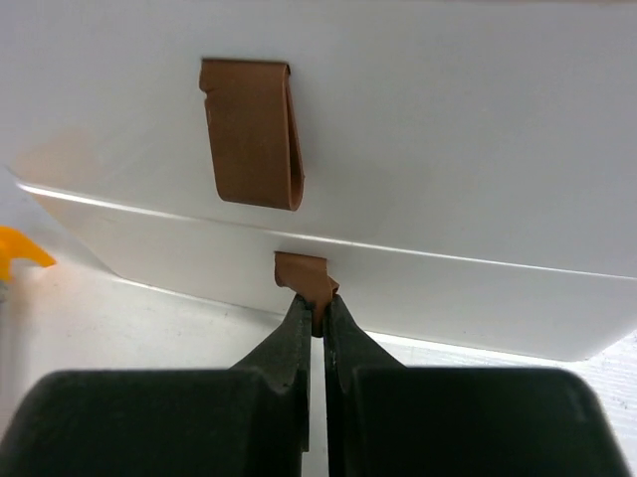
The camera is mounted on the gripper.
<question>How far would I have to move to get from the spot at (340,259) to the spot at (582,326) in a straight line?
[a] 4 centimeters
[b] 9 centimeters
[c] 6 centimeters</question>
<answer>b</answer>
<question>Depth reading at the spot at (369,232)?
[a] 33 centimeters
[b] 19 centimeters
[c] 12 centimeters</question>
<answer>c</answer>
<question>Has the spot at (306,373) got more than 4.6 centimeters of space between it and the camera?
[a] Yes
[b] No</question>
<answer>a</answer>
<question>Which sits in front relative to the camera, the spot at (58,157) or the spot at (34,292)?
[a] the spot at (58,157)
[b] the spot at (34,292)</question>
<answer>a</answer>
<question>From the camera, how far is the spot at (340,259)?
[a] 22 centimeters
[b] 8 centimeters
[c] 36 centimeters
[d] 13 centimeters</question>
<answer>d</answer>
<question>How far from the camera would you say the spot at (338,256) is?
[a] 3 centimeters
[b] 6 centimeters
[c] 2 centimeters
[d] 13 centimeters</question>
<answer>d</answer>
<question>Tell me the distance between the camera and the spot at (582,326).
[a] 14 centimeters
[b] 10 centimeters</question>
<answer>a</answer>
